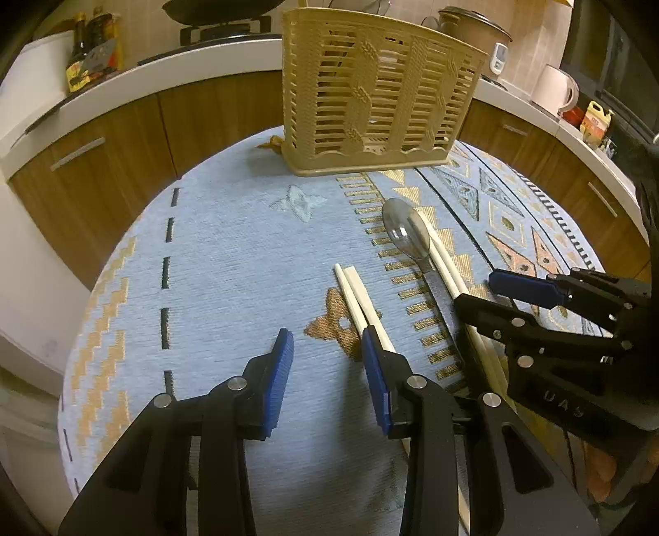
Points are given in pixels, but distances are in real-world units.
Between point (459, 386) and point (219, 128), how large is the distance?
434mm

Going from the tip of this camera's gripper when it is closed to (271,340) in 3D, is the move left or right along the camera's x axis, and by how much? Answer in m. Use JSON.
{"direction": "left", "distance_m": 0.031}

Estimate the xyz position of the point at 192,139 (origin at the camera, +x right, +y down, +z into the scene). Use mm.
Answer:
(-219, -215, 325)

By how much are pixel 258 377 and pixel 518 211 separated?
29.7 cm

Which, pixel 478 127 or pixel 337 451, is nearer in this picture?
pixel 337 451

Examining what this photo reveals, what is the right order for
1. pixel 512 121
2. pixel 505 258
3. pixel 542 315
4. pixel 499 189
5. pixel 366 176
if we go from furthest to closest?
pixel 512 121 → pixel 499 189 → pixel 366 176 → pixel 505 258 → pixel 542 315

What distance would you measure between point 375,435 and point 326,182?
190mm

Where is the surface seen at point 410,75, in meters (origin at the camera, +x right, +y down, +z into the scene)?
(0.064, -0.156, 0.147)

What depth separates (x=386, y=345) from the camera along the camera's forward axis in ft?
0.428

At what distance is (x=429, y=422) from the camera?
0.060m

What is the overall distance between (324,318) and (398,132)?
17.4cm

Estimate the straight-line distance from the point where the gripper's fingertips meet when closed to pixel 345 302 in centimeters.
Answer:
2.6

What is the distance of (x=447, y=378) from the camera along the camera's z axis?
0.123 metres

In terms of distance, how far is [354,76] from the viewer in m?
0.142

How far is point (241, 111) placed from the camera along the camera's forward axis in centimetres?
31.4

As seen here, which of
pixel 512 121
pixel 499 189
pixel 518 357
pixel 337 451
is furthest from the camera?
pixel 512 121

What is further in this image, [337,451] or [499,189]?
[499,189]

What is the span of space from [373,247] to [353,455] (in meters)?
0.129

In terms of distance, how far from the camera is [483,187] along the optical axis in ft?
0.774

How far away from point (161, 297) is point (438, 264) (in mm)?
185

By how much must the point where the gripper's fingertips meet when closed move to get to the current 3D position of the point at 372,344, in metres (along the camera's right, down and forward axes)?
(0.019, -0.004, -0.025)

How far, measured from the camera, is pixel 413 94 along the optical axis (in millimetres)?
164

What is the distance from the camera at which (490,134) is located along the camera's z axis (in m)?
0.478

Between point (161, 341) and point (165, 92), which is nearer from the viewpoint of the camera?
point (161, 341)

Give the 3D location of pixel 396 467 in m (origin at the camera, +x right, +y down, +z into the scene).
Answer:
(0.034, 0.096, 0.096)

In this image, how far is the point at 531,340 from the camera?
82 millimetres

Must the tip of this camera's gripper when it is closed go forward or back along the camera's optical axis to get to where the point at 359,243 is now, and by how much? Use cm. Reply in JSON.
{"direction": "forward", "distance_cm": 4.1}
